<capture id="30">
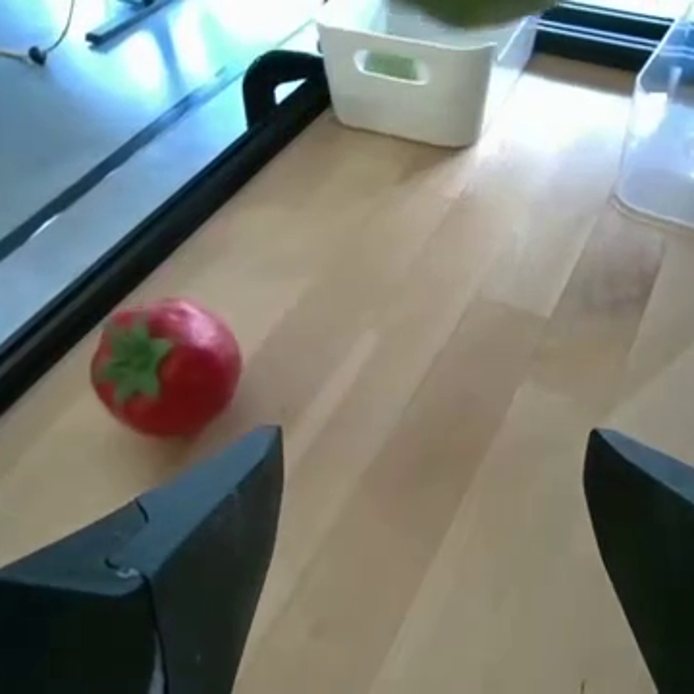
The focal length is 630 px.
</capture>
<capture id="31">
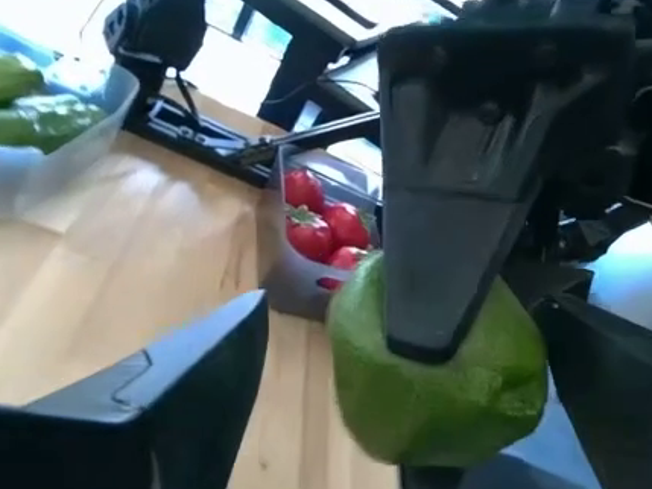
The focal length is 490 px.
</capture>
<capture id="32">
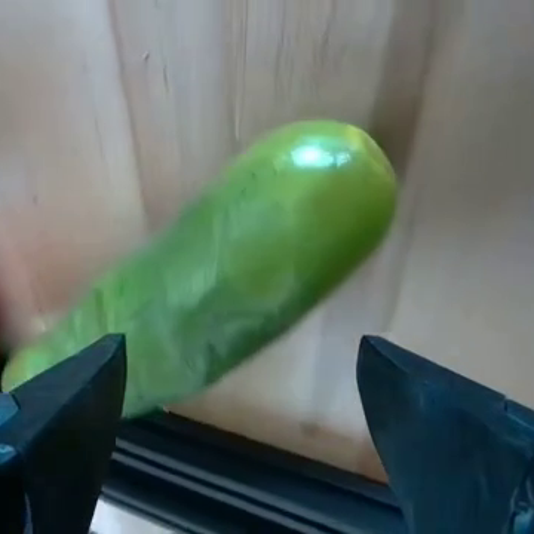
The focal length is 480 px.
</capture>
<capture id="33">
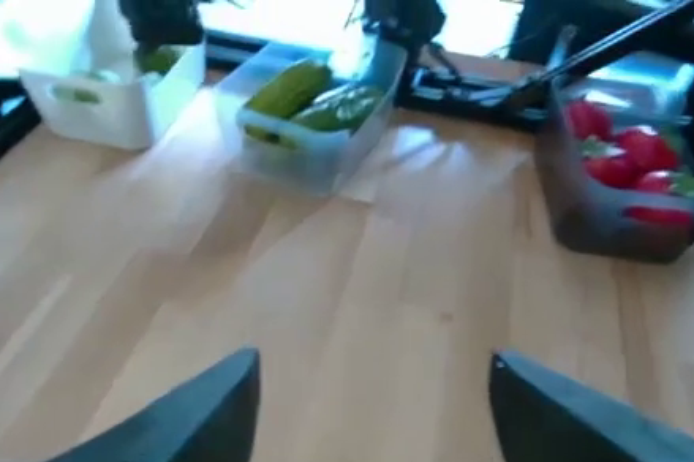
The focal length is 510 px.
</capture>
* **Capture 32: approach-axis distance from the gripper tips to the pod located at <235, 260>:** 6 mm.
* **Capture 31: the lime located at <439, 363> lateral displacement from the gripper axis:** 4 mm right.
